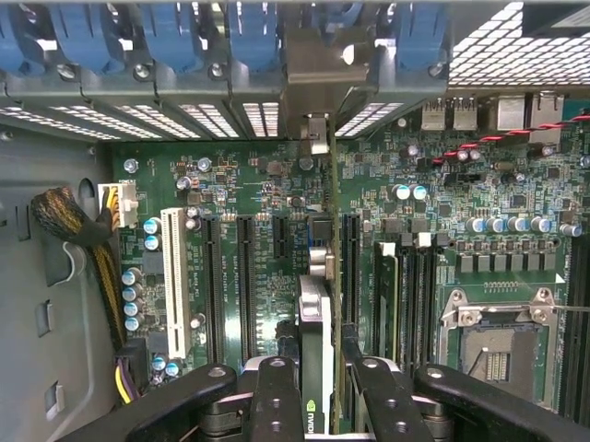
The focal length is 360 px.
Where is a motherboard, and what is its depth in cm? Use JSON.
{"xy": [455, 244], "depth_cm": 22.0}
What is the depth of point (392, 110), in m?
0.131
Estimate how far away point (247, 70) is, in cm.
9.9
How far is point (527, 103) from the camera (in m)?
0.187
